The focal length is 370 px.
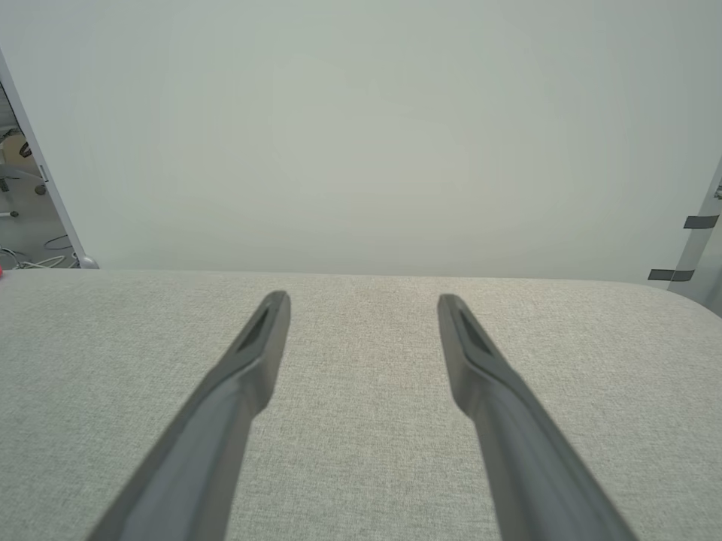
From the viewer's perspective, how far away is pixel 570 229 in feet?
1.954

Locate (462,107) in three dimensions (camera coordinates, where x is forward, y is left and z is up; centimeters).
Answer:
(53.5, -14.8, 23.7)

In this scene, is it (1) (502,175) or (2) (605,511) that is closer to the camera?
(2) (605,511)

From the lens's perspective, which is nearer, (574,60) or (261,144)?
(574,60)

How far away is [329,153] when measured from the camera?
60.4 cm

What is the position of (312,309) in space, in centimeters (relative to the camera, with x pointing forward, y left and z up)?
(39.5, 5.2, -4.2)

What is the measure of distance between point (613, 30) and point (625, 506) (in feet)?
1.740

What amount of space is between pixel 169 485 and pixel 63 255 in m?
1.839

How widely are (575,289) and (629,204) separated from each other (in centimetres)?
22.9

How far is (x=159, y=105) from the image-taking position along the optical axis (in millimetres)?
614

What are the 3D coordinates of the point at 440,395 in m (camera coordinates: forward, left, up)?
(0.285, -0.061, -0.097)

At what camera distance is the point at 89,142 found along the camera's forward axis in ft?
2.222

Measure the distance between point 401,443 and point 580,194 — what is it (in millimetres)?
500

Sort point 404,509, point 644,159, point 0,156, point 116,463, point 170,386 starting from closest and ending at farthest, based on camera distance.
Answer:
1. point 404,509
2. point 116,463
3. point 170,386
4. point 644,159
5. point 0,156

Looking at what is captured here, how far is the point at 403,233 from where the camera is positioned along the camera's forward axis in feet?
2.142

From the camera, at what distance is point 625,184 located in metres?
0.547

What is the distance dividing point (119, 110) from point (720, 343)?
89.9cm

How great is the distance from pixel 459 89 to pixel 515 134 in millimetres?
107

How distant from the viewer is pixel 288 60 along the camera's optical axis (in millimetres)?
545

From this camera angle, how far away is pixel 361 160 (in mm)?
601

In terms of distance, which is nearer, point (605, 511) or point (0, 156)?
point (605, 511)

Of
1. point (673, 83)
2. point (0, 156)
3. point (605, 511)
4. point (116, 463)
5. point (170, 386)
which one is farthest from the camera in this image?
point (0, 156)

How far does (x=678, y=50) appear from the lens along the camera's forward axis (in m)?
0.454
